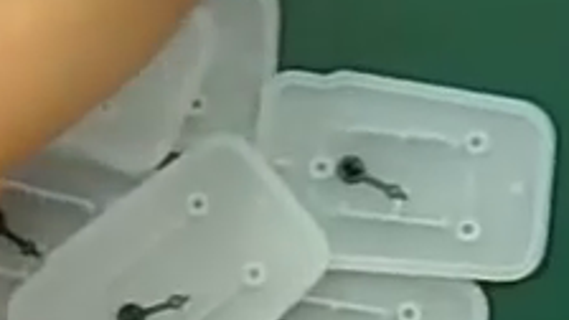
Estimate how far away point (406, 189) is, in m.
0.345
